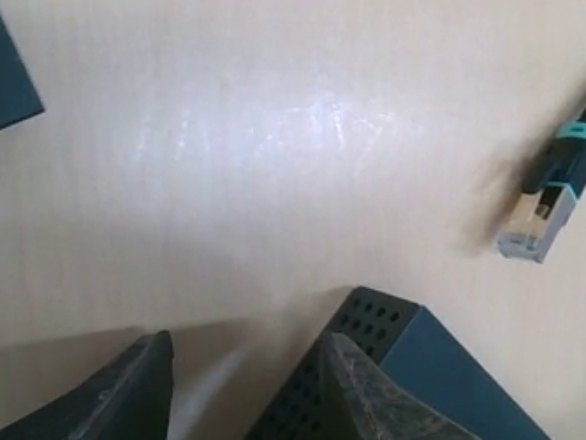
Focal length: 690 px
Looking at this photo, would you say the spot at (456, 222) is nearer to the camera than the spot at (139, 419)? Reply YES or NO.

NO

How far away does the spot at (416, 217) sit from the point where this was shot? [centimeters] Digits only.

18.0

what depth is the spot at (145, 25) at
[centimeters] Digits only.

14.3

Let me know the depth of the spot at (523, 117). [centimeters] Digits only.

19.5

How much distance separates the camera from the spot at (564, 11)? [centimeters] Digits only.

19.9

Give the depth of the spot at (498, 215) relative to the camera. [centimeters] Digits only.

19.4

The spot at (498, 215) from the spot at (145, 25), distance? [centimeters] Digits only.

10.8

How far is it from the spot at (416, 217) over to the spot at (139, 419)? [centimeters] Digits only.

9.5

